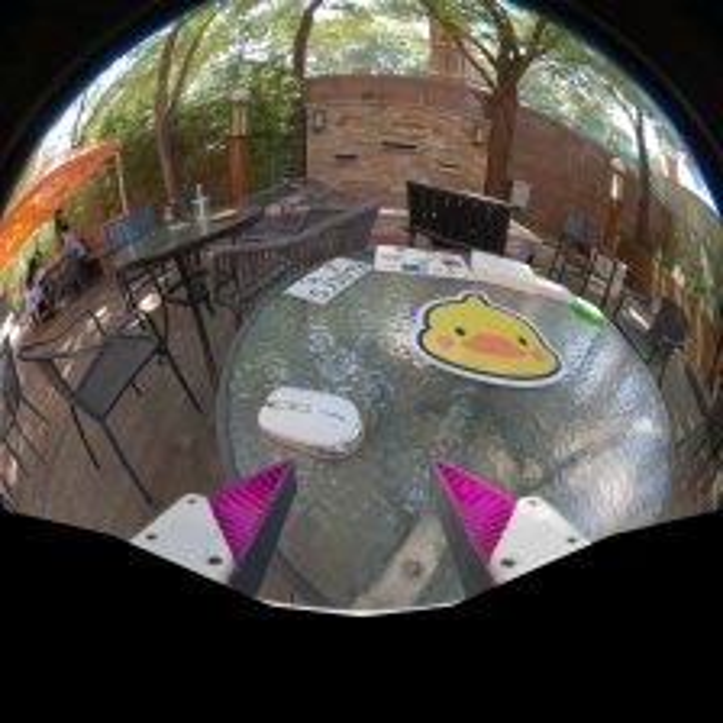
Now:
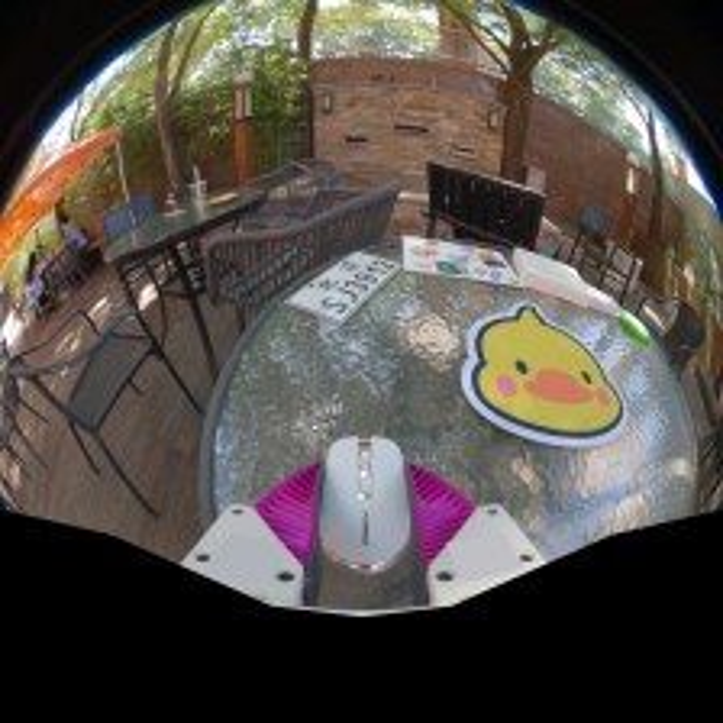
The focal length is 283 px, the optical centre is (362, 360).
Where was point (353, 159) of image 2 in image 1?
[343, 178]
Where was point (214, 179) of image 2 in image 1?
[212, 195]
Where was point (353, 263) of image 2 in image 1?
[334, 265]
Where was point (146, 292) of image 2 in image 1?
[146, 301]
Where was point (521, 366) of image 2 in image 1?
[460, 331]
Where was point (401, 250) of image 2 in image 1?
[374, 255]
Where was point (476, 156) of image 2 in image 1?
[461, 172]
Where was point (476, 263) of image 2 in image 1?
[435, 263]
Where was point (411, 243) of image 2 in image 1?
[383, 250]
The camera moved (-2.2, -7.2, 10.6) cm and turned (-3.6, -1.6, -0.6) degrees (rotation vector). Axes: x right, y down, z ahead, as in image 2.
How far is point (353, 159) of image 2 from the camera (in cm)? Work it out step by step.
Match in image 1: (343, 178)
Lens distortion: too large to triangulate
Depth ~ 310.6 cm
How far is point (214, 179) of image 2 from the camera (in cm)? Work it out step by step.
Match in image 1: (212, 195)
Lens distortion: too large to triangulate
Depth ~ 315.0 cm
